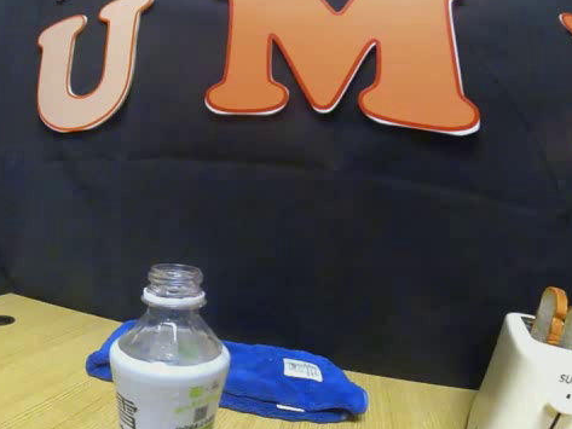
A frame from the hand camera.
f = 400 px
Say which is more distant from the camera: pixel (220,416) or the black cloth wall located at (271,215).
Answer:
the black cloth wall located at (271,215)
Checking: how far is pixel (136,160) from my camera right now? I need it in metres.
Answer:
0.643 m
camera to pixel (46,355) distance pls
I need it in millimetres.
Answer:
472 mm
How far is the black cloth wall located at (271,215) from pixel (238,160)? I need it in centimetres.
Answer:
10.8 cm
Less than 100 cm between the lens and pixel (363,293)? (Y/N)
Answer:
Y
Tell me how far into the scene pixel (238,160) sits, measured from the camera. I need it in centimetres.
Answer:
58.6 cm
